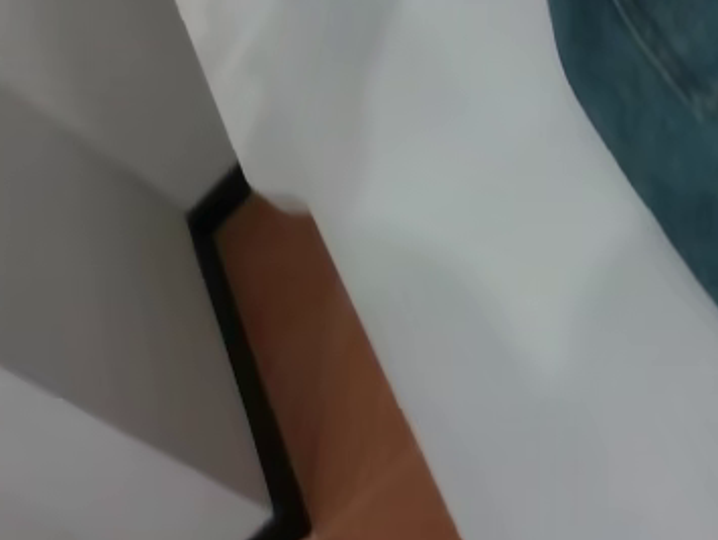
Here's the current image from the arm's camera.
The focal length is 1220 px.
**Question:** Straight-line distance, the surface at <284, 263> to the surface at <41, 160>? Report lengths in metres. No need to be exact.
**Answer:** 0.4 m

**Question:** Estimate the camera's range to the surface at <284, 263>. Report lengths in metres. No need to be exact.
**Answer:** 2.1 m

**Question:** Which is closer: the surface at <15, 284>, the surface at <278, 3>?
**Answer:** The surface at <278, 3>

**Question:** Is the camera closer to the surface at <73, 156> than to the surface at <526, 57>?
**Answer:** No

